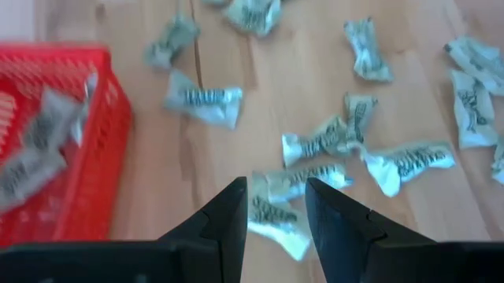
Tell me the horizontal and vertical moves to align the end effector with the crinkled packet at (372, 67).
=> right: 7.9 cm, up: 4.4 cm
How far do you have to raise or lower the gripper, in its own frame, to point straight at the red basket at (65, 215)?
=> down: 1.9 cm
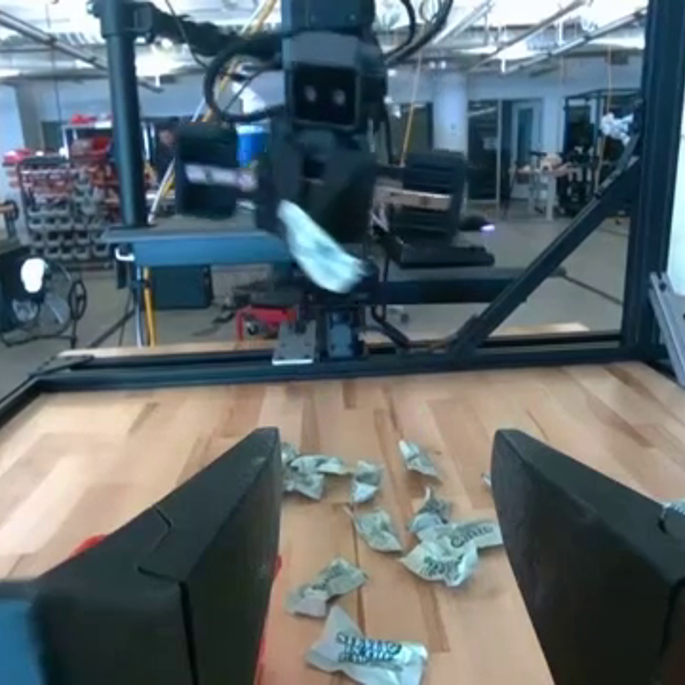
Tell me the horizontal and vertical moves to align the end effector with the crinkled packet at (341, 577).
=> left: 0.6 cm, down: 20.4 cm
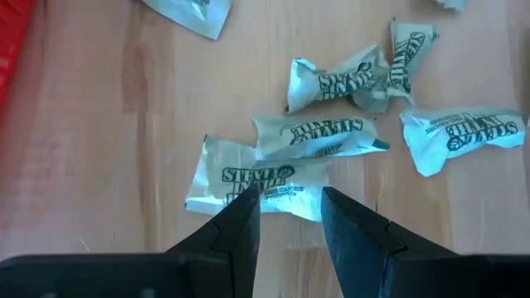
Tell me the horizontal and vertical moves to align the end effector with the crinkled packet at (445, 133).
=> right: 7.1 cm, up: 2.2 cm
